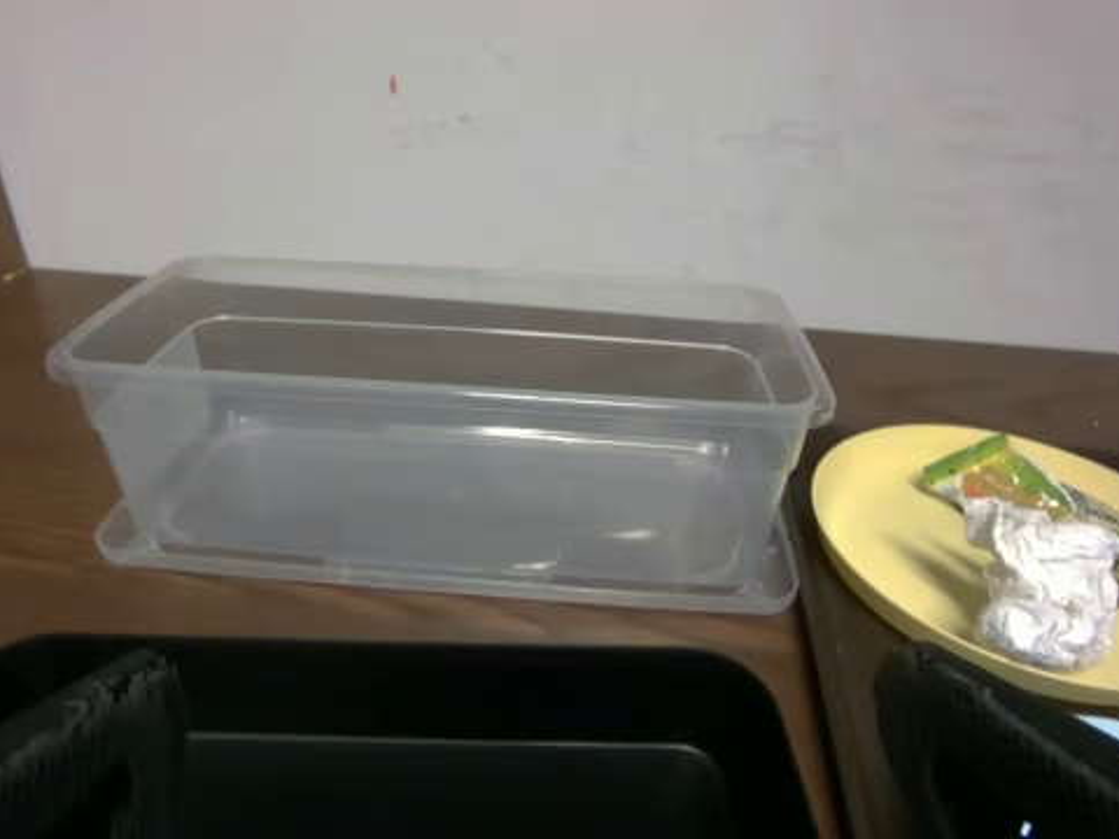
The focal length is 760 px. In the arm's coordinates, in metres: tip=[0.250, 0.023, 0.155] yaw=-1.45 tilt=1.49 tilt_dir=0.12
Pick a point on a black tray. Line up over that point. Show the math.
Black tray: pixel (472, 698)
Going straight down, the gripper lands: below the picture
Offset right in the picture ≈ -0.012 m
Offset up in the picture ≈ 0.114 m
Picture right, in the arm's axes = (cos(yaw), sin(yaw)) = (cos(-1.45), sin(-1.45)) = (0.121, -0.993)
Picture up, in the arm's axes = (-sin(yaw), cos(yaw)) = (0.993, 0.121)
Move = offset right × picture right + offset up × picture up = -0.012 × (0.121, -0.993) + 0.114 × (0.993, 0.121) = (0.112, 0.026) m
Target = tip + move = (0.250, 0.023) + (0.112, 0.026) = (0.362, 0.049) m
Distance to move = √(0.112² + 0.026²) = 0.115 m
Lined up to begin with (within 0.02 m)? 0.115 ≥ 0.02, so no
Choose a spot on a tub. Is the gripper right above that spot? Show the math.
Tub: pixel (451, 420)
Going straight down, the gripper lands: below the picture
Offset right in the picture ≈ -0.028 m
Offset up in the picture ≈ 0.203 m
Picture right, in the arm's axes = (cos(yaw), sin(yaw)) = (cos(-1.45), sin(-1.45)) = (0.121, -0.993)
Picture up, in the arm's axes = (-sin(yaw), cos(yaw)) = (0.993, 0.121)
Move = offset right × picture right + offset up × picture up = -0.028 × (0.121, -0.993) + 0.203 × (0.993, 0.121) = (0.198, 0.052) m
Target = tip + move = (0.250, 0.023) + (0.198, 0.052) = (0.448, 0.075) m
Distance to move = √(0.198² + 0.052²) = 0.205 m
Lined up (within 0.02 m)? 0.205 ≥ 0.02, so no
